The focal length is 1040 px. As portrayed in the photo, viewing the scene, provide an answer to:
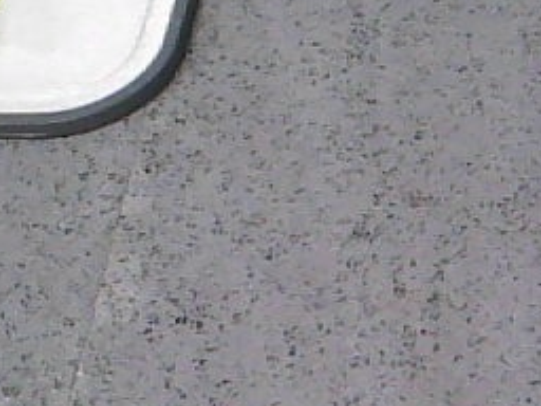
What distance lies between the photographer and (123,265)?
353mm

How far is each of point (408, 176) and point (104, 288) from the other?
107mm

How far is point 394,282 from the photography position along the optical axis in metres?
0.330

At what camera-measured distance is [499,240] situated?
1.093 feet

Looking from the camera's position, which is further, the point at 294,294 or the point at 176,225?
the point at 176,225

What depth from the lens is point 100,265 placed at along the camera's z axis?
35.5 centimetres

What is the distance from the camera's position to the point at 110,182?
377mm

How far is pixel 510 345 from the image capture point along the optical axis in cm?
30.8

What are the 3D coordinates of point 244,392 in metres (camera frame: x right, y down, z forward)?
(-0.008, 0.056, 0.315)

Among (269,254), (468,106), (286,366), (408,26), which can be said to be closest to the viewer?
(286,366)

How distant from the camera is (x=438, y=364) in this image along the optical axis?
0.309 m

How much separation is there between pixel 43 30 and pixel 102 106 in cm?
5.4

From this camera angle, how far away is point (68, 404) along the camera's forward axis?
32.4 cm

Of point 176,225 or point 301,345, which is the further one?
point 176,225

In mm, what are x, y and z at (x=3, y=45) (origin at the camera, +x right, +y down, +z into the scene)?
(-102, -61, 422)

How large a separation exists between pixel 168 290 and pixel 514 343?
0.113 metres

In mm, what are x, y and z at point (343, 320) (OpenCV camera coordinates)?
(23, 37, 325)

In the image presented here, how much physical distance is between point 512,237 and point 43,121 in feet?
0.574

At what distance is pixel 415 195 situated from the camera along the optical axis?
1.151 feet

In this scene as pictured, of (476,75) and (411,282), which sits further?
(476,75)

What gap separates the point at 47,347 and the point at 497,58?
0.620ft

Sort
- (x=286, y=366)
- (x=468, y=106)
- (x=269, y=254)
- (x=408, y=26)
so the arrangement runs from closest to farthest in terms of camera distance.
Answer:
1. (x=286, y=366)
2. (x=269, y=254)
3. (x=468, y=106)
4. (x=408, y=26)

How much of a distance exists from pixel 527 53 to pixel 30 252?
19.1 centimetres
